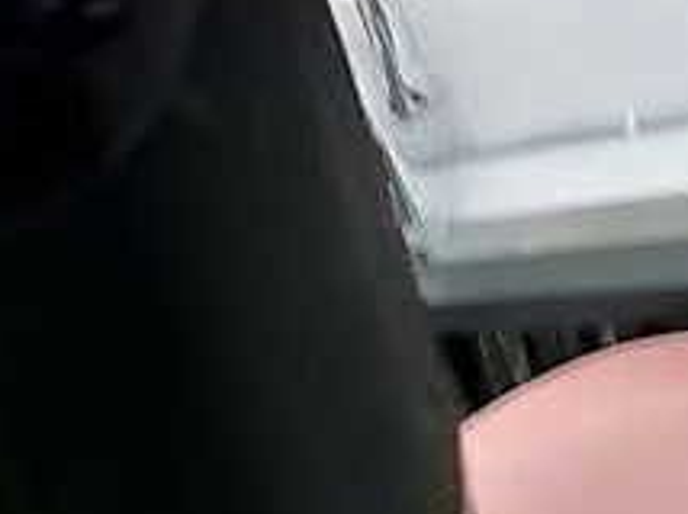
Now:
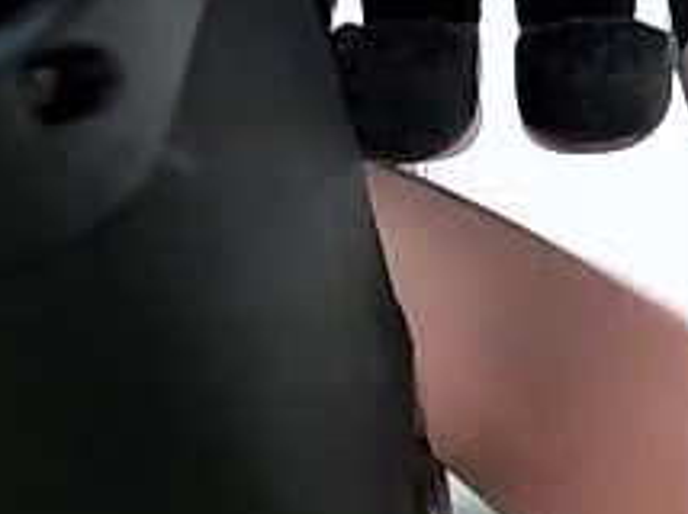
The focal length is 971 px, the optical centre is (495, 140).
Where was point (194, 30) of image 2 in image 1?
on the gripper
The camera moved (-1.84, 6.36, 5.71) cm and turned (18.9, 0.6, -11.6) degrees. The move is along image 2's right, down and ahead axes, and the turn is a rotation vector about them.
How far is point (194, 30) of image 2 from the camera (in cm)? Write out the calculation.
Match in image 1: it moves with the camera, so can't triangulate
Estimated depth ≈ 5.3 cm
